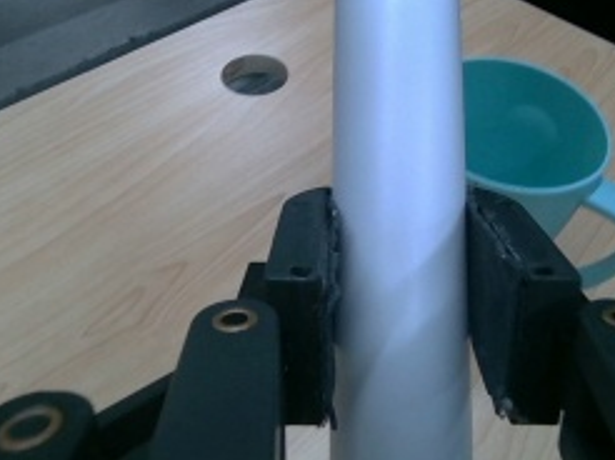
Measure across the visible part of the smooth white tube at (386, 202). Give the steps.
Physical size: about 2.2 cm
Opposite edges: (338, 202), (463, 202)
Apparent size = 463 - 338 = 125 px
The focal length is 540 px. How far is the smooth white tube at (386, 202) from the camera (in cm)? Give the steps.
Distance from the camera = focal length * physical size / apparent size = 540 * 2.2 / 125 = 9.5 cm
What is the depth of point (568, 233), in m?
0.320
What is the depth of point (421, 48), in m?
0.096
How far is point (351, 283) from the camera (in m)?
0.093
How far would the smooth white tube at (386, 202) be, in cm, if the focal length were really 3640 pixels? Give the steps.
Distance from the camera = focal length * physical size / apparent size = 3640 * 2.2 / 125 = 64.1 cm
